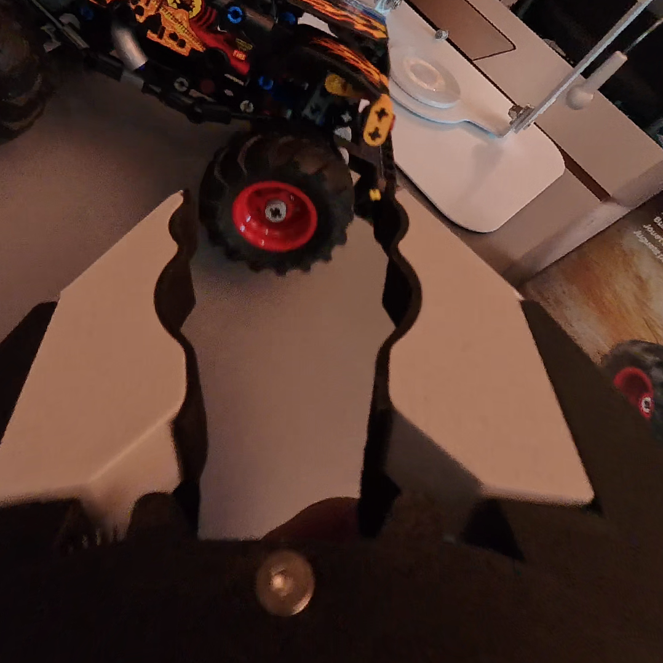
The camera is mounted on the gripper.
I'd like the distance from the camera to point (452, 259).
about 10.4cm
Camera distance of point (248, 596)?
about 5.4cm
For this image, determine the depth of point (484, 519).
about 7.1cm
